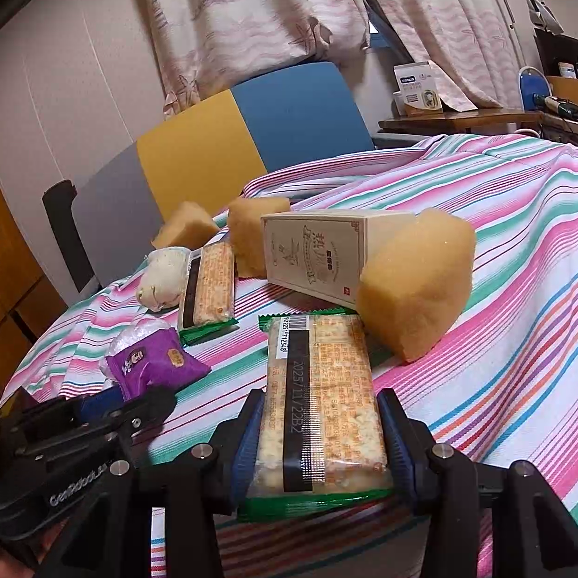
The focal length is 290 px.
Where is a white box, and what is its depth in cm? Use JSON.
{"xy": [318, 253], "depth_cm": 16.3}
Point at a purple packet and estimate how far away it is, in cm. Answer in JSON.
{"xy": [157, 360], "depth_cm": 15.7}
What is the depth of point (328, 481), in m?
0.086
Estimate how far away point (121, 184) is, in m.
0.741
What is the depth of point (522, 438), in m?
0.078
